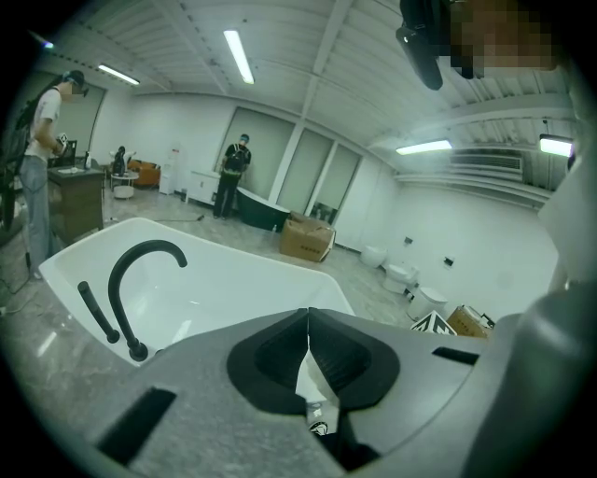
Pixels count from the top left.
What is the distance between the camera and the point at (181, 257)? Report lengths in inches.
around 11.1 in
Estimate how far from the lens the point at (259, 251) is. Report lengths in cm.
around 209.4 cm
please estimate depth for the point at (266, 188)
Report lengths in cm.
around 336.0 cm
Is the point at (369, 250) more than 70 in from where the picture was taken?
yes
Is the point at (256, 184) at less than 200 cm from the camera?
no
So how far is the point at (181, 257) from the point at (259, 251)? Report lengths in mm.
around 1859 mm
